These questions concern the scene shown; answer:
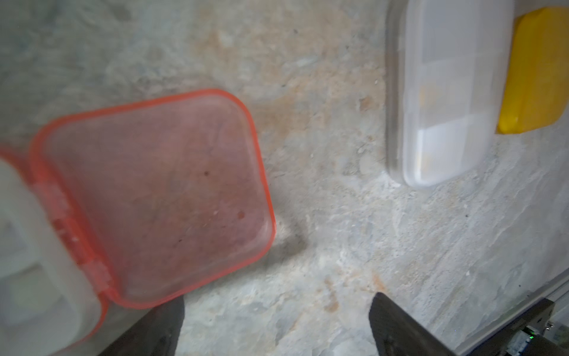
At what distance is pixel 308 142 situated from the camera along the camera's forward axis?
9.7 cm

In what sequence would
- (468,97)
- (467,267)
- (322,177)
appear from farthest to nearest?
(467,267), (468,97), (322,177)

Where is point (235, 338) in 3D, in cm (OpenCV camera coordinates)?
(-2.2, 7.7, 10.8)

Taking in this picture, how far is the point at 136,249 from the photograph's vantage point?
7.9cm

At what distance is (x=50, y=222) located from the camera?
2.62 inches

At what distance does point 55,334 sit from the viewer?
76mm

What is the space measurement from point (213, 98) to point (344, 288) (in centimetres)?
12.9

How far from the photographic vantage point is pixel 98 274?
0.07m

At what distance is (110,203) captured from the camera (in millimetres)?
73

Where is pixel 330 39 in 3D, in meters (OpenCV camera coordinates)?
(0.024, -0.062, 0.089)

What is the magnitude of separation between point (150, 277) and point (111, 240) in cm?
2.1

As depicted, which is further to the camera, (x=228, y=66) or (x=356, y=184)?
(x=356, y=184)

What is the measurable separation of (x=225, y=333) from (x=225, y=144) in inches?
3.61

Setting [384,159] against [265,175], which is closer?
[265,175]

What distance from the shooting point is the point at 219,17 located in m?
0.07

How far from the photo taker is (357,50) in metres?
0.10

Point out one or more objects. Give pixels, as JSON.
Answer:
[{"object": "pink see-through lid", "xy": [154, 196]}]
